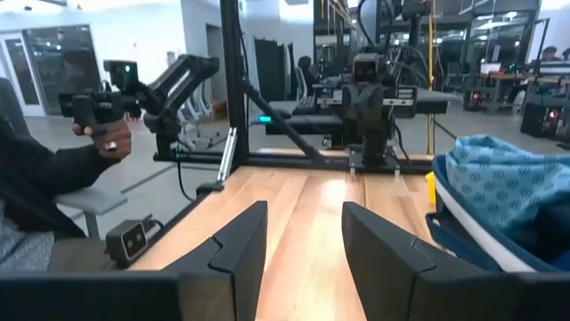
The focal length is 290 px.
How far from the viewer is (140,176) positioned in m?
2.904

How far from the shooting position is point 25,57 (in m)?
4.395

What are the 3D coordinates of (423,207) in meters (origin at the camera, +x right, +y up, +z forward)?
(0.274, -0.089, 0.557)

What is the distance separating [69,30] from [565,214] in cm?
573.2

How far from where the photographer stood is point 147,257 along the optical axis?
430 mm

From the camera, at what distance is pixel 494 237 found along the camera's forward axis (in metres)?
0.243

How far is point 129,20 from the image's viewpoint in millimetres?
4280

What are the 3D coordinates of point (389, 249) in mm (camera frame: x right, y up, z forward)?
(25, -20, 67)

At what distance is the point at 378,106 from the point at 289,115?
575 mm

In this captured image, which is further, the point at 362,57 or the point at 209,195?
the point at 209,195

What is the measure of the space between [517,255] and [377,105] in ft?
1.279

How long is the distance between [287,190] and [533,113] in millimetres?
4493

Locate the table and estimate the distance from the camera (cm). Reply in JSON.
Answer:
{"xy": [303, 214], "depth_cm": 53.9}

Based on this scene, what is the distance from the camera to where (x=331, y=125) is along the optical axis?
107.5 centimetres

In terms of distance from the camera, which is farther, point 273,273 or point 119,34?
point 119,34

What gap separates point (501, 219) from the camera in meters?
0.269

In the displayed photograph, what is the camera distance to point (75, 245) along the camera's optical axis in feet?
2.450
